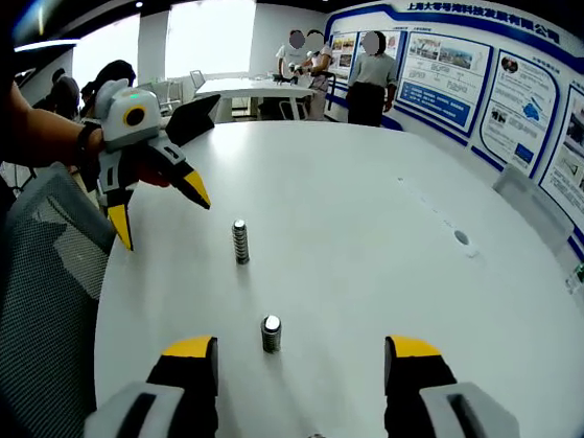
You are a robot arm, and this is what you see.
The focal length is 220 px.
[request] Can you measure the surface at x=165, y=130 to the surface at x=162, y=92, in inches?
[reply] Approx. 129.2in.
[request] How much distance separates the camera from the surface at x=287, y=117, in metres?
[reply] Approx. 2.230m.
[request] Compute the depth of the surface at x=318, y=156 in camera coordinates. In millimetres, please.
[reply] Approx. 523mm.
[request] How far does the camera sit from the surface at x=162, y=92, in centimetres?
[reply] Approx. 261.6cm.
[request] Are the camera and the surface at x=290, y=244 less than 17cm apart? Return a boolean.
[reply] False
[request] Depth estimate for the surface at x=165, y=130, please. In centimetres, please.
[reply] Approx. 46.7cm.
